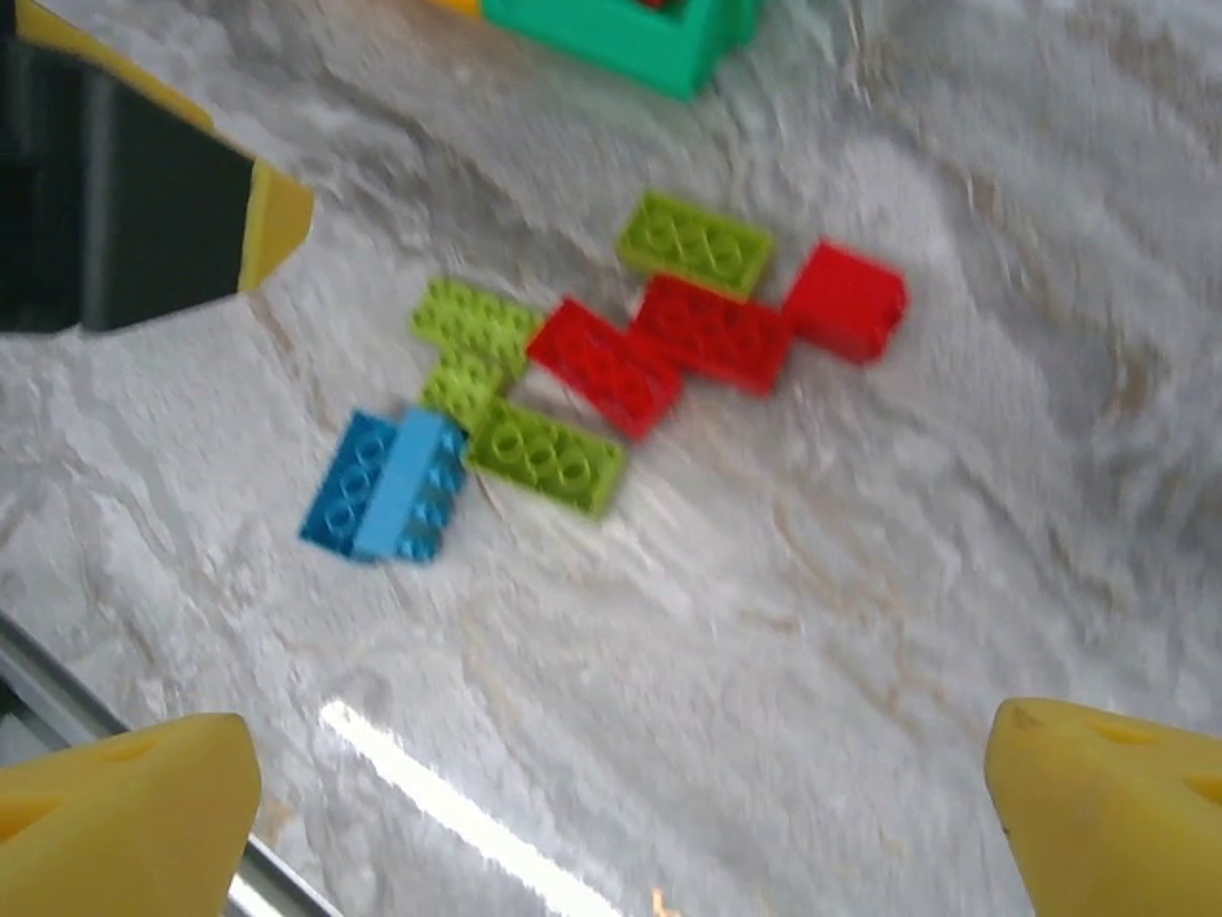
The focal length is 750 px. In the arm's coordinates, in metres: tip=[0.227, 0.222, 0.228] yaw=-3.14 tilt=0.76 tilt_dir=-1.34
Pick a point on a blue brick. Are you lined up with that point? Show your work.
Blue brick: at (386, 488)
Where the gripper would land if it went straight down: (735, 701)
Error right in the image ≈ -0.138 m
Error up in the image ≈ 0.088 m
Image right, in the arm's axes = (cos(yaw), sin(yaw)) = (cos(-3.14), sin(-3.14)) = (-1.000, -0.002)
Image up, in the arm's axes = (-sin(yaw), cos(yaw)) = (0.002, -1.000)
Move = error right × image right + error up × image up = -0.138 × (-1.000, -0.002) + 0.088 × (0.002, -1.000) = (0.138, -0.088) m
New position = tip + move = (0.227, 0.222) + (0.138, -0.088) = (0.365, 0.134) m
Distance to move = √(0.138² + (-0.088)²) = 0.164 m
Lined up (within 0.02 m)? 0.164 ≥ 0.02, so no
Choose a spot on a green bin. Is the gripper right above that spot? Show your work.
Green bin: at (623, 31)
Where the gripper would land if it went straight down: (735, 701)
Error right in the image ≈ -0.029 m
Error up in the image ≈ 0.290 m
Image right, in the arm's axes = (cos(yaw), sin(yaw)) = (cos(-3.14), sin(-3.14)) = (-1.000, -0.002)
Image up, in the arm's axes = (-sin(yaw), cos(yaw)) = (0.002, -1.000)
Move = error right × image right + error up × image up = -0.029 × (-1.000, -0.002) + 0.290 × (0.002, -1.000) = (0.030, -0.290) m
New position = tip + move = (0.227, 0.222) + (0.030, -0.290) = (0.257, -0.068) m
Distance to move = √(0.030² + (-0.290)²) = 0.292 m
Lined up (within 0.02 m)? 0.292 ≥ 0.02, so no
